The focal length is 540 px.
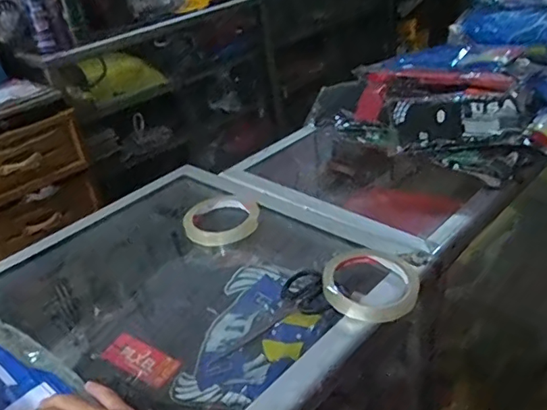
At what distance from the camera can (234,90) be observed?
2.323 meters

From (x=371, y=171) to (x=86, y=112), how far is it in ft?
4.288

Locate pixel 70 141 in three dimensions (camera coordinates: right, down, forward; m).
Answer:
(-0.623, -0.194, 1.642)

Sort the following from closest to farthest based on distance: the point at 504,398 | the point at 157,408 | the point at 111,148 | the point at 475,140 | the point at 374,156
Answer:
the point at 157,408
the point at 475,140
the point at 374,156
the point at 504,398
the point at 111,148

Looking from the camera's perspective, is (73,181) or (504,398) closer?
(504,398)

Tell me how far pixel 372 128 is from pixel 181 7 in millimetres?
1759

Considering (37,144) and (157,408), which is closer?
(157,408)

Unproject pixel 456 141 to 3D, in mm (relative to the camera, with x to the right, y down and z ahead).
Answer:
(250, -87, 729)

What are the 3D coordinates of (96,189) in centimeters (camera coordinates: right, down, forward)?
(-60.2, -5.2, 181.7)

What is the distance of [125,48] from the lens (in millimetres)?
2022

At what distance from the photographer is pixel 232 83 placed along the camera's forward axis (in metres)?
2.294

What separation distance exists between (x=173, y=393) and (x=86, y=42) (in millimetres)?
1641

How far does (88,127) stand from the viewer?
1875 millimetres

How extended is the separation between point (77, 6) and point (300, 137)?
133.9 cm

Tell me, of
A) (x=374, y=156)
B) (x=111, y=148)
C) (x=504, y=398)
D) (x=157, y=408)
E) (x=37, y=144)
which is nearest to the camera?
(x=157, y=408)

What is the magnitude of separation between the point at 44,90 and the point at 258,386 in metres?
1.462

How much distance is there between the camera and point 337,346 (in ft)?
1.632

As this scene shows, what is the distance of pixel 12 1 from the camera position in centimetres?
187.1

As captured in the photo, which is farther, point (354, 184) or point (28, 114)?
point (28, 114)

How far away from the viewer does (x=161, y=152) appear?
82.46 inches

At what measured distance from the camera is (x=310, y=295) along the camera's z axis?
551 mm

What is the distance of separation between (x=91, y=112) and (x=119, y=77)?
0.736ft

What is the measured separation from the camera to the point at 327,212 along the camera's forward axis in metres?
0.698
